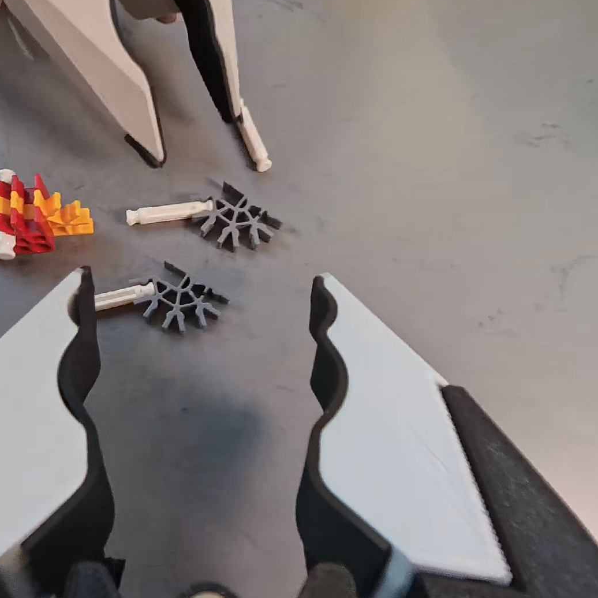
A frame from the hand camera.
Question: Has the surface at (256, 178) got more than 96 mm of space between it and the camera?
Answer: yes

Question: Has the surface at (191, 366) got more than 70 mm of space between it and the camera?
Answer: yes

Question: Has the surface at (537, 292) got more than 400 mm of space between it and the camera?
Answer: no

Question: Has the surface at (45, 58) got more than 320 mm of space between it and the camera?
Answer: no

Question: Has the surface at (341, 392) got more than 55 mm of space between it and the camera?
Answer: yes

Question: Has the surface at (352, 228) got more than 400 mm of space between it and the camera?
Answer: no

